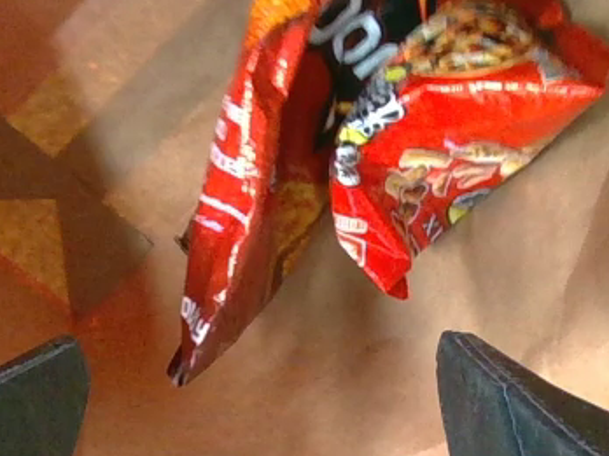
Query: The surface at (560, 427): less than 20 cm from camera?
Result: yes
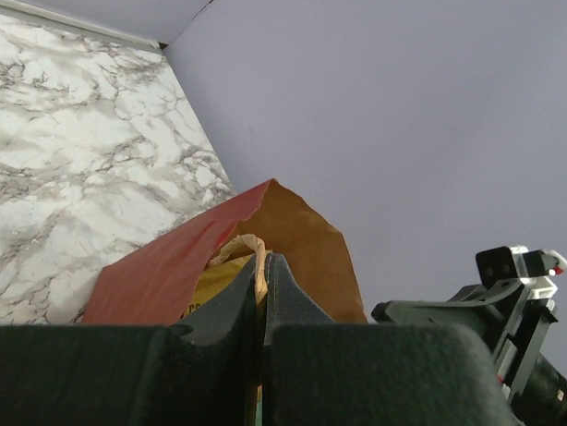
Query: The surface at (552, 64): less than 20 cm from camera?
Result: no
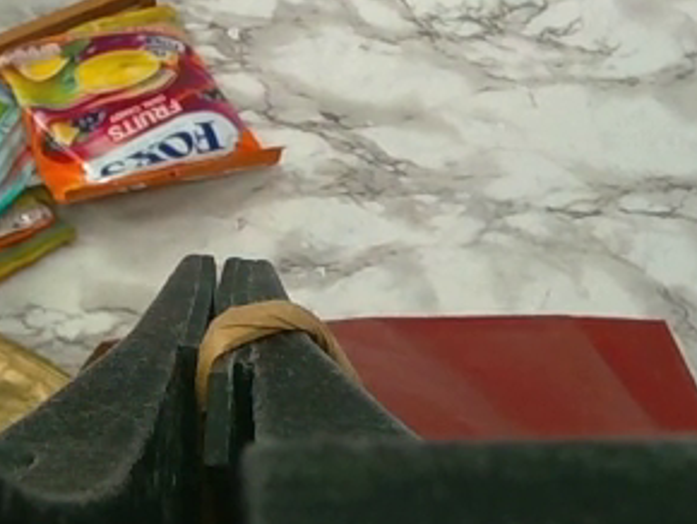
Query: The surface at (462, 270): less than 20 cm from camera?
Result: no
